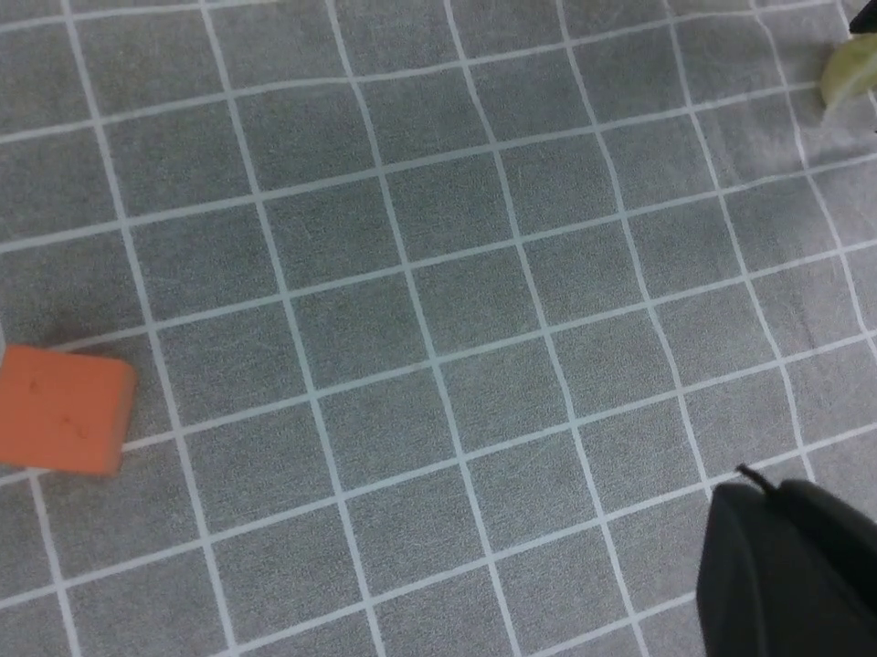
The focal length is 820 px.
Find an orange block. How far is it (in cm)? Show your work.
Pixel: (59, 422)
Edges: (52, 470), (68, 353)
Size in pixels = √((68 − 52)² + (470 − 353)²) = 118 px
Real size ≈ 3.6 cm
Depth = focal length × real size / size in pixels = 820 × 3.6 / 118 = 25.0 cm
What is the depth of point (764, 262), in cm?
37.5
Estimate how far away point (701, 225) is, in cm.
37.0
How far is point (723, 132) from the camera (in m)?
0.38
